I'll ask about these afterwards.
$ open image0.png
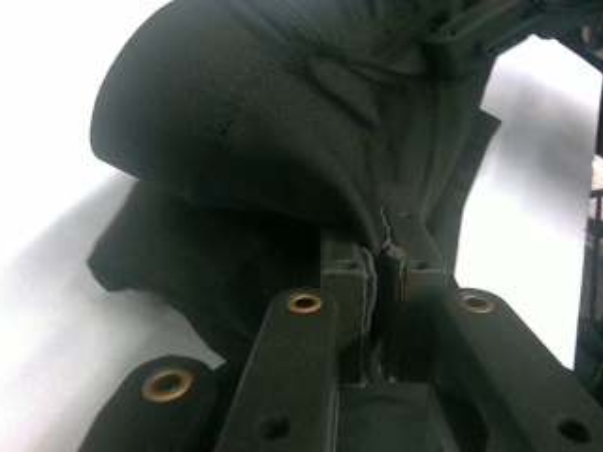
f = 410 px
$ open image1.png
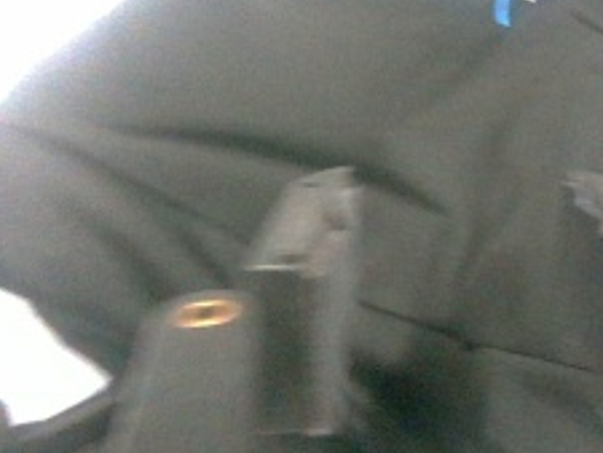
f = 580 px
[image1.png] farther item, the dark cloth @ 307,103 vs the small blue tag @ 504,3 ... The small blue tag
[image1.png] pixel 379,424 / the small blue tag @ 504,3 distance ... 18 centimeters
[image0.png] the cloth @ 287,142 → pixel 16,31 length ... 17 centimeters
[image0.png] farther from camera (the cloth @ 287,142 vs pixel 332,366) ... The cloth @ 287,142
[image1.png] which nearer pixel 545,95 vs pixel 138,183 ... Pixel 138,183
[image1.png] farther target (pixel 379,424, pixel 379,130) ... Pixel 379,130
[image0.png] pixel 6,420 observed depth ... 13 centimeters
